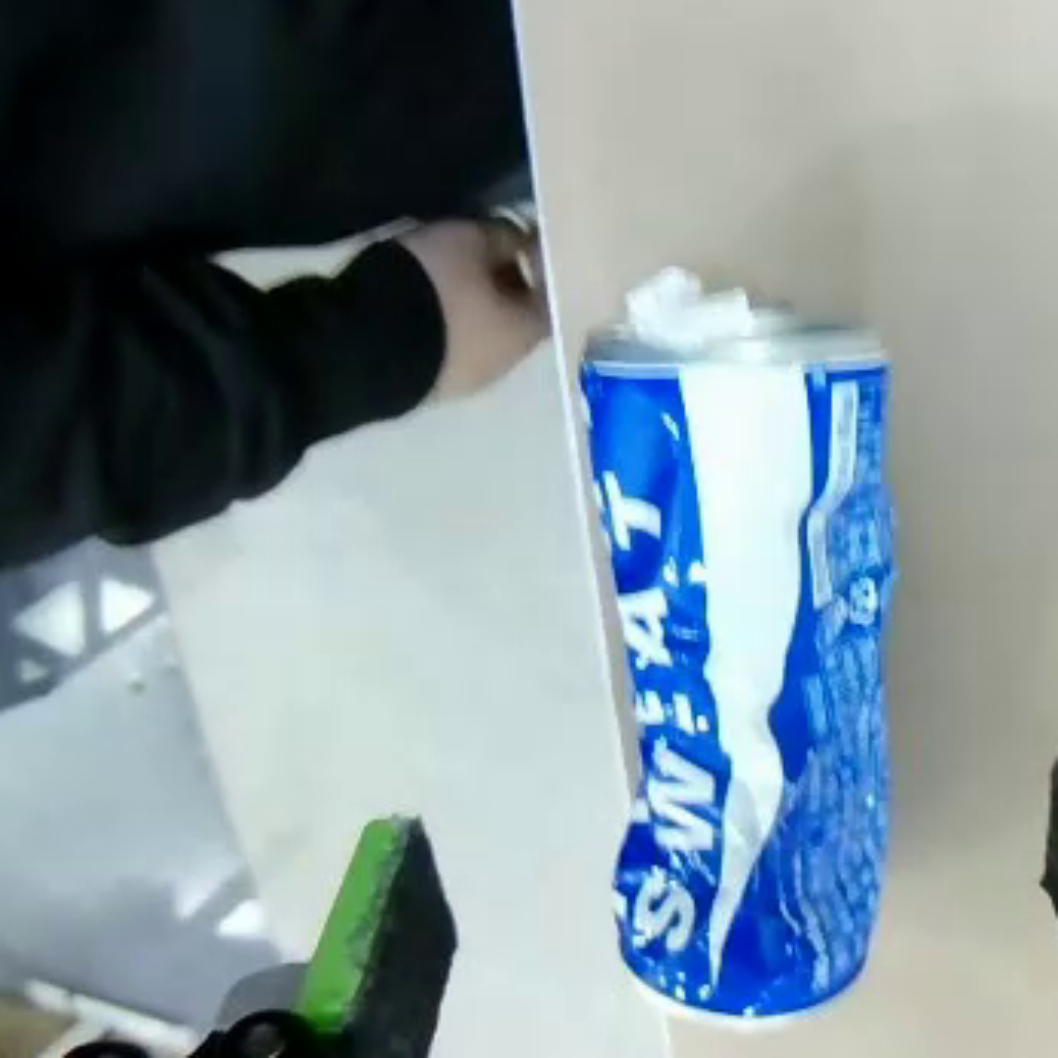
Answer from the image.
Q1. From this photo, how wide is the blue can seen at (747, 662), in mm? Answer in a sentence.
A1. In reality, the blue can seen at (747, 662) is 44 mm wide.

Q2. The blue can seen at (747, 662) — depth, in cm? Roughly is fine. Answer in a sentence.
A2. From the lens, the blue can seen at (747, 662) is about 17 cm away.

